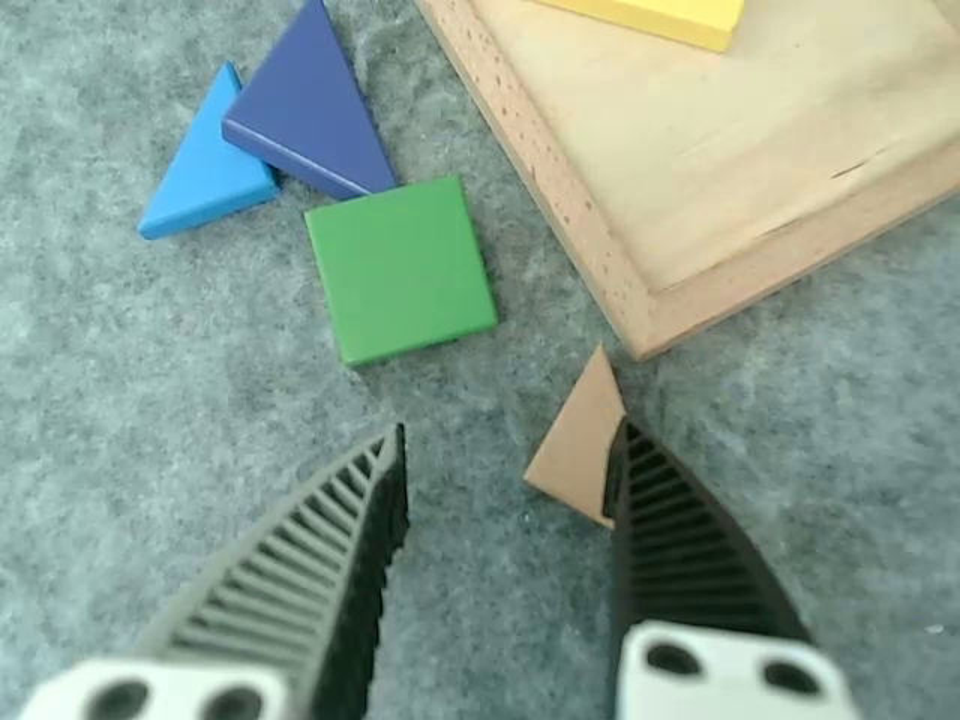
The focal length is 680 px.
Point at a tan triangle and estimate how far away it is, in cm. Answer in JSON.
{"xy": [578, 441], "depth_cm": 13.1}
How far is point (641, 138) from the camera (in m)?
0.148
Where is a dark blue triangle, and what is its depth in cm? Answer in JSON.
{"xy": [308, 113], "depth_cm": 14.5}
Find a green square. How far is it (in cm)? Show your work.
Location: (401, 269)
Endpoints: (380, 193), (422, 346)
Apparent size = √((422 - 380)² + (346 - 193)²) = 159 px
Physical size ≈ 3.1 cm
Depth = focal length × physical size / apparent size = 680 × 3.1 / 159 = 13.3 cm
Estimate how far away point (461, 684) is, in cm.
13.5
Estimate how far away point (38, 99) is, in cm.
15.9
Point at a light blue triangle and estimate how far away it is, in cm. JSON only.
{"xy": [203, 167], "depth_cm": 14.8}
